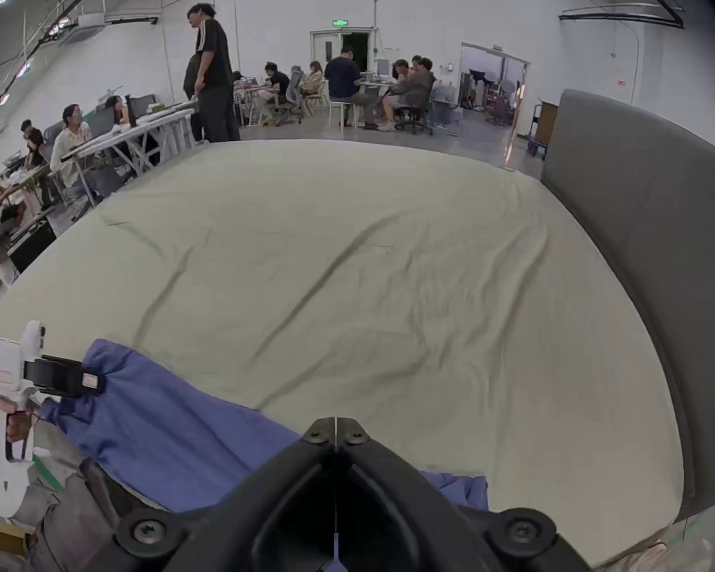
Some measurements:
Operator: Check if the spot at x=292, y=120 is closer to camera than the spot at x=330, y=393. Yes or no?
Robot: No
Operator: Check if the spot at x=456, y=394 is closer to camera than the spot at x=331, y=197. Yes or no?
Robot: Yes
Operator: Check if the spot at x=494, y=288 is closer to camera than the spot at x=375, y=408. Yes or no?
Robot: No
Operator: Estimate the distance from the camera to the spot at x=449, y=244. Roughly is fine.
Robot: About 23 inches
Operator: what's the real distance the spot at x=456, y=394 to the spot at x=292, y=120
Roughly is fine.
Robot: About 198 inches
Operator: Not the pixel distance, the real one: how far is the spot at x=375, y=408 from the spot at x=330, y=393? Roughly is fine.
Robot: About 2 inches
